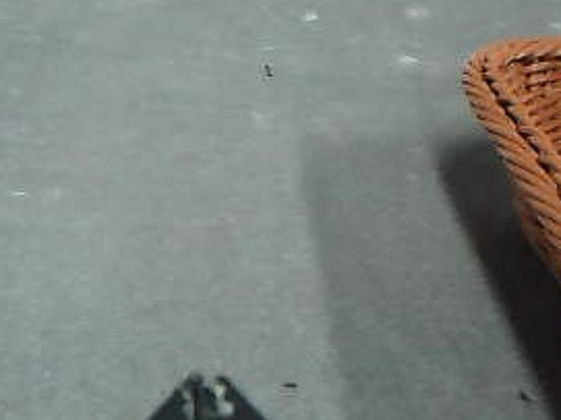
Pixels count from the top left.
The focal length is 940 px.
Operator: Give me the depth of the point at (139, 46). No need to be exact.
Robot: 54 centimetres.
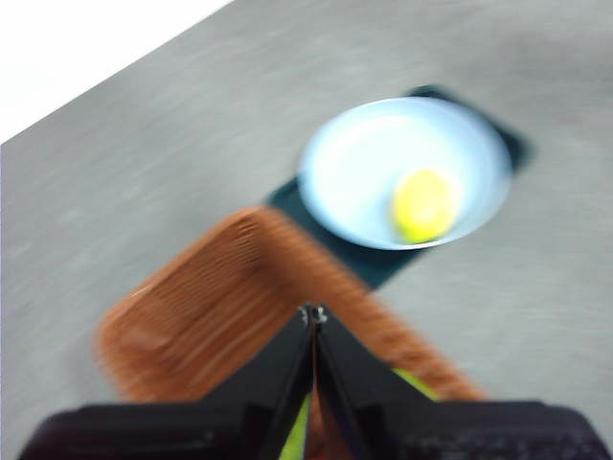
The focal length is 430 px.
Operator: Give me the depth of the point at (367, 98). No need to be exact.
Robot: 56 centimetres.
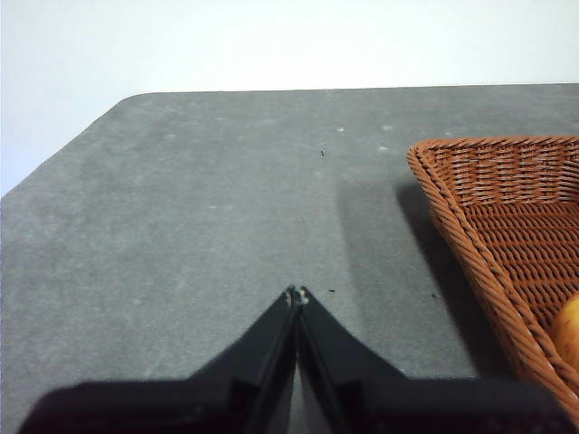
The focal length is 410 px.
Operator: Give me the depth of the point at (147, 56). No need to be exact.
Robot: 70 centimetres.
